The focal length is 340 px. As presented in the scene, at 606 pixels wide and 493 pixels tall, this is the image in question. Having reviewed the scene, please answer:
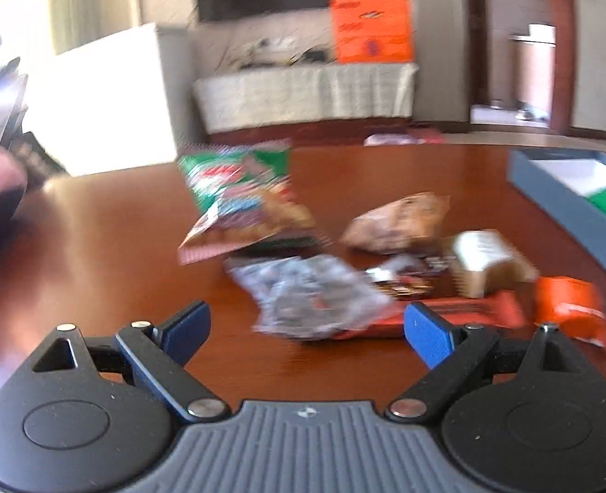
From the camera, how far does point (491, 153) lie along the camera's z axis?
450 millimetres

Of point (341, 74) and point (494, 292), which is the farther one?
point (341, 74)

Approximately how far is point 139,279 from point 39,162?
48.94 inches

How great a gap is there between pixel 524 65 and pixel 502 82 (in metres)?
0.388

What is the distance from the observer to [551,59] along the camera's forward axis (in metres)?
2.094

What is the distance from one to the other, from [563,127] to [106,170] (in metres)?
3.021

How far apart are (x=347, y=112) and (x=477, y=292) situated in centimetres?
179.0

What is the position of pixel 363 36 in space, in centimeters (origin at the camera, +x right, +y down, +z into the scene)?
(32.0, -112.0, 155.1)

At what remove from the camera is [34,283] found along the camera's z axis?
274 millimetres

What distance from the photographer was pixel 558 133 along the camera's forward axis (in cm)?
212.9

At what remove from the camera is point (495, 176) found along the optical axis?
1.255 ft

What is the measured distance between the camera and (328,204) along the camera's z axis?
0.357 m

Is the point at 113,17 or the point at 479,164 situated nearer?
the point at 479,164

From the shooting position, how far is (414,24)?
177.8 centimetres

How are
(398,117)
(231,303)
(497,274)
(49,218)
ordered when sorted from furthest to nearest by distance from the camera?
(398,117), (49,218), (231,303), (497,274)

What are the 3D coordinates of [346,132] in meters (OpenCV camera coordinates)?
(0.252, -0.657, 1.882)

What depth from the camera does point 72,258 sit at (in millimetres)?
311

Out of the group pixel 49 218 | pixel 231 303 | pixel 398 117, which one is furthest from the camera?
pixel 398 117

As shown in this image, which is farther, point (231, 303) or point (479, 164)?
point (479, 164)

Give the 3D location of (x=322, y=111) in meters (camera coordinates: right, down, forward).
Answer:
(0.108, -0.759, 1.819)

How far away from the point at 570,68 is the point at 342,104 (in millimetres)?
1946

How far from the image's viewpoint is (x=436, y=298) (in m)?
0.216

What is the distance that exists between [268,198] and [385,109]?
1.738 meters
